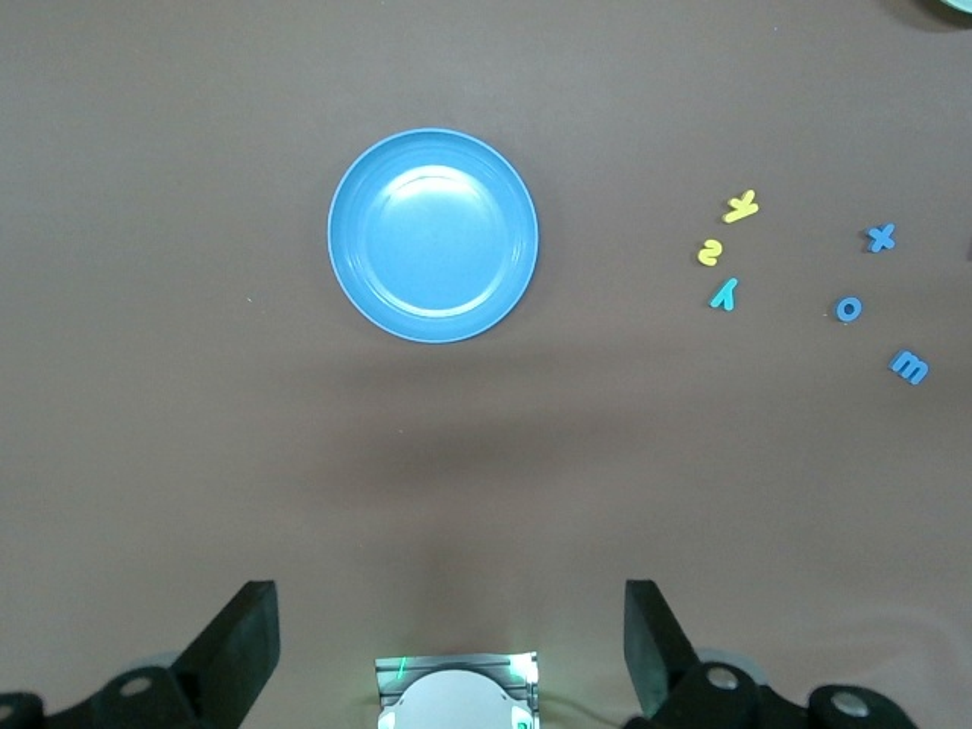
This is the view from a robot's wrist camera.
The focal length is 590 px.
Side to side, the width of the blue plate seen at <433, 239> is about 19.7 cm.
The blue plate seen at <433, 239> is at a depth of 57.1 cm.
